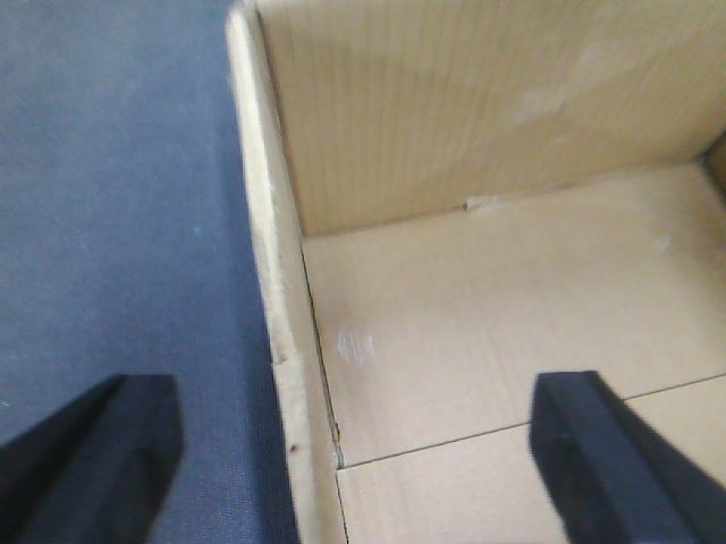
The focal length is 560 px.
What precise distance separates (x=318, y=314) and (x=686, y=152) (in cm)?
27.4

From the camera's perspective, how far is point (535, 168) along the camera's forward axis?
31.6 cm

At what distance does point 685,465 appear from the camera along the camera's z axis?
78mm

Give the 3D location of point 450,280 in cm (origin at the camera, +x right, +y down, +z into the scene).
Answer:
(6.5, 2.1, 36.0)

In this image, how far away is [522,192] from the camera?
0.383m

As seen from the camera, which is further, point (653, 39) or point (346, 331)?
point (346, 331)

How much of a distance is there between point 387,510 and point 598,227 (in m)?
0.223

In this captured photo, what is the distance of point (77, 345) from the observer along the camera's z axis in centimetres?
36.7

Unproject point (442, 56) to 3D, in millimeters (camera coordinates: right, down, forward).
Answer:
(40, -82, 241)

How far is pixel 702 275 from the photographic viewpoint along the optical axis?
1.178 feet

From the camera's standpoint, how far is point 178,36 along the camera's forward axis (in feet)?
1.621

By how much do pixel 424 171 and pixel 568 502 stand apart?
0.261 metres

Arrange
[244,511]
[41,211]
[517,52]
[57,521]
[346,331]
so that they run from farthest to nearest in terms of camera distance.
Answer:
[41,211]
[346,331]
[244,511]
[517,52]
[57,521]

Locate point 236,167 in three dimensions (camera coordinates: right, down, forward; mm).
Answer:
(-87, -61, 429)

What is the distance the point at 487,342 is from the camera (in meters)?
0.346

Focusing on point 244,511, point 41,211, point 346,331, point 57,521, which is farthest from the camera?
point 41,211

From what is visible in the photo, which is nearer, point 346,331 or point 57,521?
point 57,521

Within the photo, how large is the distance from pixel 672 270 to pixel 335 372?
22.5 cm

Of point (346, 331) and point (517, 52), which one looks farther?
point (346, 331)

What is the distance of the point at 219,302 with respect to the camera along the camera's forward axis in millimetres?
377

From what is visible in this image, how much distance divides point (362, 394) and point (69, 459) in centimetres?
26.4

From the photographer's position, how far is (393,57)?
0.791 ft

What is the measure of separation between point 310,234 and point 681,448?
250 millimetres
